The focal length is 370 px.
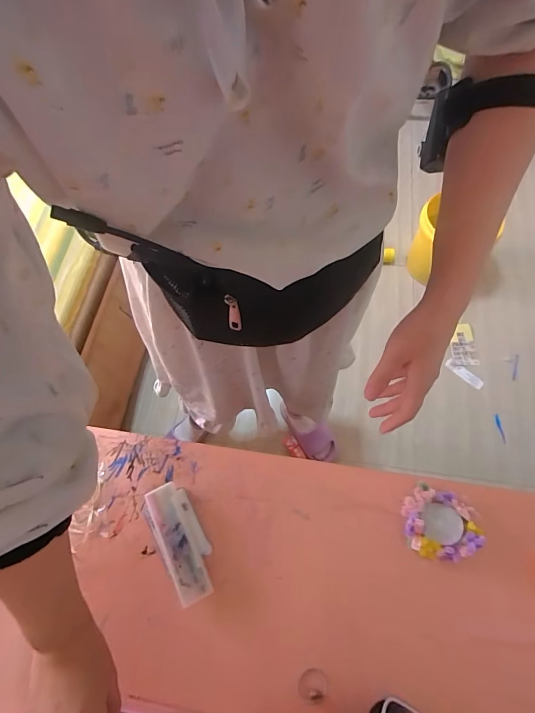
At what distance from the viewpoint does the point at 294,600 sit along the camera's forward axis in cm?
45.1

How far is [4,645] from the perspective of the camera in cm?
45.1

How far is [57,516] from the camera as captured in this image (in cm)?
26.6

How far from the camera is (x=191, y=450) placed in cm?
52.4

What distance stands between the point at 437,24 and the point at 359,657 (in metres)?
0.567

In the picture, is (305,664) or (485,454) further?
(485,454)

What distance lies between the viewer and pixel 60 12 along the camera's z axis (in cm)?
15.1

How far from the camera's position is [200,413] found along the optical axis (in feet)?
2.573

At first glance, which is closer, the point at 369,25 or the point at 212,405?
the point at 369,25

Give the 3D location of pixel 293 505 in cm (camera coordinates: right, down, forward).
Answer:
(3.5, 19.4, 48.9)

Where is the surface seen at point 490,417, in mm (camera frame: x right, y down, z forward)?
(748, 203, 1255)

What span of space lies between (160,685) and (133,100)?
54.6 centimetres

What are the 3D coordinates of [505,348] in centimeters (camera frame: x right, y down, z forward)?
(85.4, -2.8, 134.2)

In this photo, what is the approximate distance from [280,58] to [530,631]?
2.002ft

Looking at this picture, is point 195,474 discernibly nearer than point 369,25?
No

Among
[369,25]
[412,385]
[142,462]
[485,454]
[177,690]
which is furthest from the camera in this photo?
[485,454]

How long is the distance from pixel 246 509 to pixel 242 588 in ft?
0.299

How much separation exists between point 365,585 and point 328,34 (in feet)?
1.701

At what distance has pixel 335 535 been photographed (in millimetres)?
473

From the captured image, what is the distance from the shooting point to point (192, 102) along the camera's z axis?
7.90 inches

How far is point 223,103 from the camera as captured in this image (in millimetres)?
204

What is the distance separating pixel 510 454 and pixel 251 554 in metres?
1.070

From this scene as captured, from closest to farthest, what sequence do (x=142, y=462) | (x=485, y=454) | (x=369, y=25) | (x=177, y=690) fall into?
1. (x=369, y=25)
2. (x=177, y=690)
3. (x=142, y=462)
4. (x=485, y=454)
